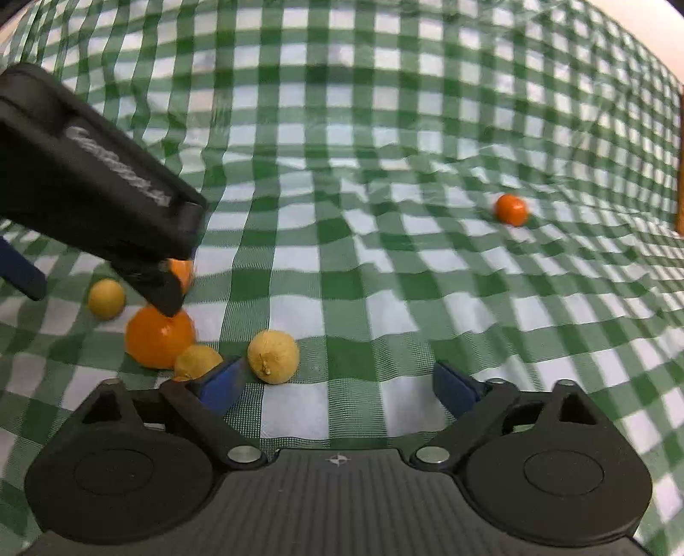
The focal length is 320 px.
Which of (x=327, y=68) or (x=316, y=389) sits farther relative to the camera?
(x=327, y=68)

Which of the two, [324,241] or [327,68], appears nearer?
[324,241]

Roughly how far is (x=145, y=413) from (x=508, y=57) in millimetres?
549

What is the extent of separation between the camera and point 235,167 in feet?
1.045

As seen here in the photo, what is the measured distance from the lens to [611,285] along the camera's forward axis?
0.793 ft

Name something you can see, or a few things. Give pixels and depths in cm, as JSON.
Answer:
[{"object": "small yellow fruit", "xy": [197, 362], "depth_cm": 13.5}]

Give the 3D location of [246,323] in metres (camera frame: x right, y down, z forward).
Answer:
(-0.054, 0.021, 0.177)

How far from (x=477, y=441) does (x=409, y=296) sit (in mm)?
146

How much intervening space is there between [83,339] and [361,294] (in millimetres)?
186

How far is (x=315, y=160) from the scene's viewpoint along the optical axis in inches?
13.76

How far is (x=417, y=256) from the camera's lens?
240mm

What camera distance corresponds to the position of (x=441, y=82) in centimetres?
35.5

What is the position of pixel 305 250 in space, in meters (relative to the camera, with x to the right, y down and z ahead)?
(-0.026, -0.026, 0.233)

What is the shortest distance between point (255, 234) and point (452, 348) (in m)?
0.170

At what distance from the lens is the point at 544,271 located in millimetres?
243

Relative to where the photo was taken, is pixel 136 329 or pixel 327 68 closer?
pixel 136 329

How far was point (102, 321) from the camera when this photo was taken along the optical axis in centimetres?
16.7

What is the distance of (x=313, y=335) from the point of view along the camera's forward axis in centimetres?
17.5
